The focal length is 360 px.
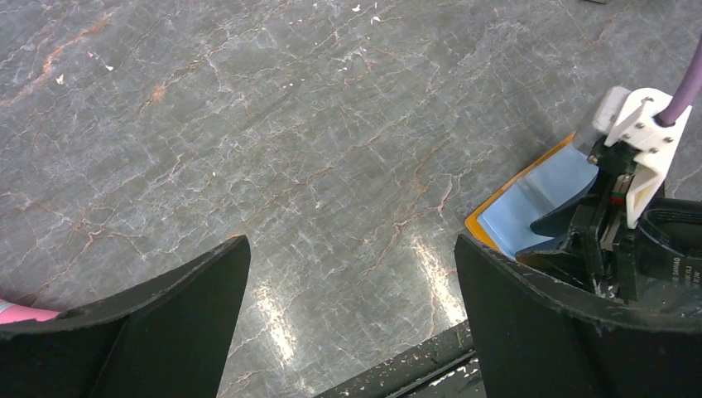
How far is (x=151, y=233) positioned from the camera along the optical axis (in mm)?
335

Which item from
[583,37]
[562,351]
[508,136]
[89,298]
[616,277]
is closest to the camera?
[562,351]

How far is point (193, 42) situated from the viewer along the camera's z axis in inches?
14.75

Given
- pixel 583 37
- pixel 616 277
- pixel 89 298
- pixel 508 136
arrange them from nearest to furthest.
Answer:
pixel 616 277 < pixel 89 298 < pixel 508 136 < pixel 583 37

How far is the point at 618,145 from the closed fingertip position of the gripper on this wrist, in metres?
0.164

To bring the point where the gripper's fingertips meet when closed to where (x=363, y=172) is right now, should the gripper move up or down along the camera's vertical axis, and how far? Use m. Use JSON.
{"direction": "up", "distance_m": 0.046}

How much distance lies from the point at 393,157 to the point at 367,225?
75mm

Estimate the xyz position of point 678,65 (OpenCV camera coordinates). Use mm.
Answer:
(381, -159, 421)

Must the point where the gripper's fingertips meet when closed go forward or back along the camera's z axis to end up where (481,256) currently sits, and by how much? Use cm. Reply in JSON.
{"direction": "back", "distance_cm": 3.0}

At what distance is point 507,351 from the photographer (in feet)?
0.328

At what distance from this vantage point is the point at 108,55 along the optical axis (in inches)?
14.36

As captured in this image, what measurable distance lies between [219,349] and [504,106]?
37.6 cm

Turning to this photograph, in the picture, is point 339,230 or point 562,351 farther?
point 339,230

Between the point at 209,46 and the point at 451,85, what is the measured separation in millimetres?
261

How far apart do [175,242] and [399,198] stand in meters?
0.219

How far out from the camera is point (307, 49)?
38.4 centimetres

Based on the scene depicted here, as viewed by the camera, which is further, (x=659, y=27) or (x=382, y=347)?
(x=659, y=27)

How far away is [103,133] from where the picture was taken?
349 millimetres

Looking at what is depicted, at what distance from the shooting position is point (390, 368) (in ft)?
1.095

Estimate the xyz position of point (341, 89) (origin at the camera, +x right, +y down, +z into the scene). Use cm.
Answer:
(-1.6, -11.7, 37.9)

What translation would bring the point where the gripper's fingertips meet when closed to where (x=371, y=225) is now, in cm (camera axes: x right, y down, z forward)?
(1.6, 0.6, 20.5)

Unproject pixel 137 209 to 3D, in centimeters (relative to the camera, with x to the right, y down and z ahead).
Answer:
(-20.9, 0.8, 33.8)

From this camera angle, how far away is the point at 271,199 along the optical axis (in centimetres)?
35.1

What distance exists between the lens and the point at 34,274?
32.0 centimetres

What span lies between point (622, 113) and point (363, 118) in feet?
0.754

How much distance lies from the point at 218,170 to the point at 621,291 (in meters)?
0.354

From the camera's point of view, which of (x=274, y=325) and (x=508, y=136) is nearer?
(x=274, y=325)
